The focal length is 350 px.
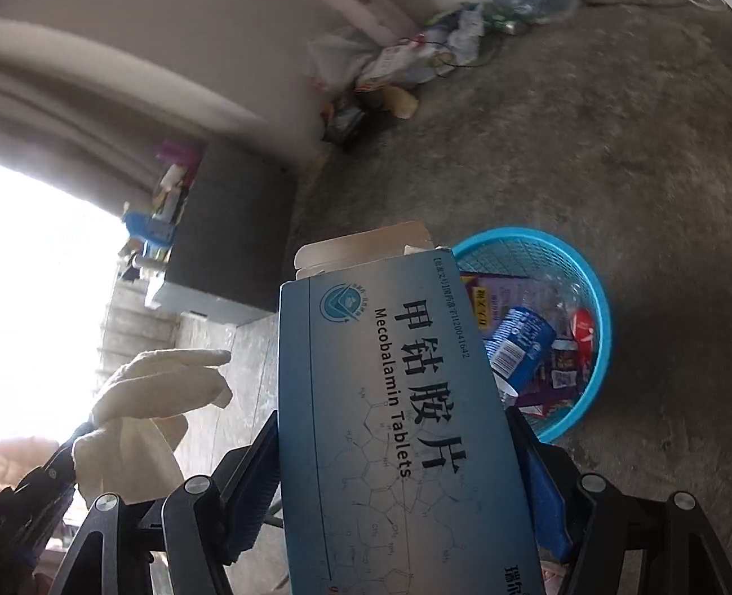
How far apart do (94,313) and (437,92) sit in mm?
2359

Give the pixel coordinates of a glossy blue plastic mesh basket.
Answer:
[594,294]

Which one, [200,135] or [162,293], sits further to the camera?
[200,135]

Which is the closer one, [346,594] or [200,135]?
[346,594]

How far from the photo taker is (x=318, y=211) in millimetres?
1142

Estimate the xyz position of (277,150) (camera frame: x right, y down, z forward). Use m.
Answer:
(-0.347, -0.572, 1.234)

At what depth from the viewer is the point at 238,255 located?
1.096 metres

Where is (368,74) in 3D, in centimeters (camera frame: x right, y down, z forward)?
(-0.5, -74.1, 98.3)

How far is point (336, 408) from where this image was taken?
0.331 feet

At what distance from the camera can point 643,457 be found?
13.03 inches

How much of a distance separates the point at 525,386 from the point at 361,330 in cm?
25.3

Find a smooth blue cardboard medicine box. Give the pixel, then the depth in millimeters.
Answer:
[397,435], 92 millimeters

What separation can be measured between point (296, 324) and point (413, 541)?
0.082m

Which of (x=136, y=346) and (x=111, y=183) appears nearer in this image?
(x=111, y=183)

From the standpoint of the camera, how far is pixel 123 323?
198.5cm

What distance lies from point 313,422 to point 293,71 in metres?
1.348

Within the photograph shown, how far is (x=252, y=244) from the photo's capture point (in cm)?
114.2

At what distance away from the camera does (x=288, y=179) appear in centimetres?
130.8

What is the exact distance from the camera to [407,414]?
96mm
